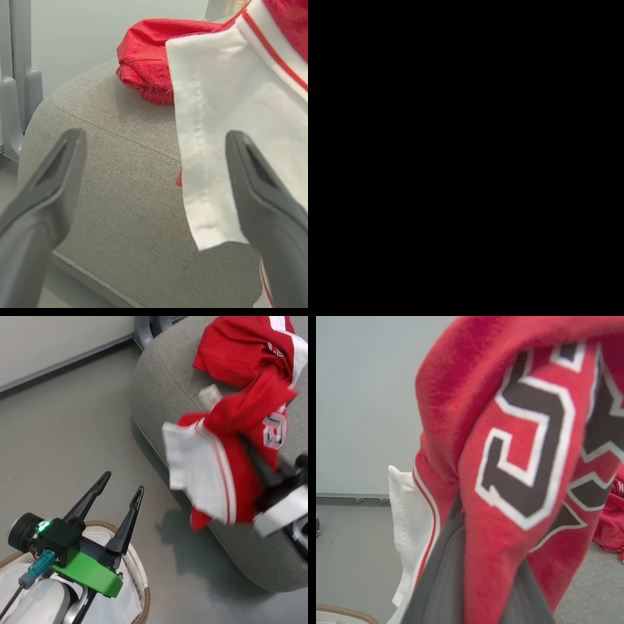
In terms of distance to the camera, which is greater: point 119,239 or point 275,222?
point 119,239
the camera and point 40,239 less than 110 mm apart? Yes or no?
yes
Which is nearer in depth, point 169,193 or point 21,34?
point 169,193
